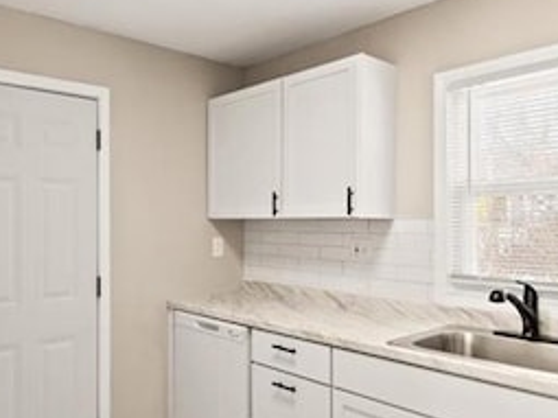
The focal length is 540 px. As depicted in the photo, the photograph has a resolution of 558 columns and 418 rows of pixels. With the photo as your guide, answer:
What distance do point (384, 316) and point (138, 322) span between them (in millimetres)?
1379

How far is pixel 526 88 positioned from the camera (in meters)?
2.62

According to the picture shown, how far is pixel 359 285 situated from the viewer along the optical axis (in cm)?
312

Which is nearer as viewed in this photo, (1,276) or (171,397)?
(1,276)

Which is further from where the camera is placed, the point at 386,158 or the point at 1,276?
the point at 386,158

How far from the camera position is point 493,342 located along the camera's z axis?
2.50 meters

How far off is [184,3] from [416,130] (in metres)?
1.34

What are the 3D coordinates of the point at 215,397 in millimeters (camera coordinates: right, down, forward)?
(-374, 1037, 2927)

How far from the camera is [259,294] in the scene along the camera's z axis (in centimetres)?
359

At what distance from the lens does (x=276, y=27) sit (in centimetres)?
311

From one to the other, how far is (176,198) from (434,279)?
5.05 feet

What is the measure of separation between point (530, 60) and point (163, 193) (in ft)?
6.48

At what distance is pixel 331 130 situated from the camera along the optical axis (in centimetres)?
293

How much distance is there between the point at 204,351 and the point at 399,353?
124cm

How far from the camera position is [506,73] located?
264 centimetres

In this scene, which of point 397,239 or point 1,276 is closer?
point 1,276

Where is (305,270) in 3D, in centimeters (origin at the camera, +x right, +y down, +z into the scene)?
(12, 38, 339)

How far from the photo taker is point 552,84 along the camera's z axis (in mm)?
2557

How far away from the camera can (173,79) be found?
131 inches

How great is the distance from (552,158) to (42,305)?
2.48 meters

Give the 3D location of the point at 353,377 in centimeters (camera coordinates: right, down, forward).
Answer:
(28, 70, 232)
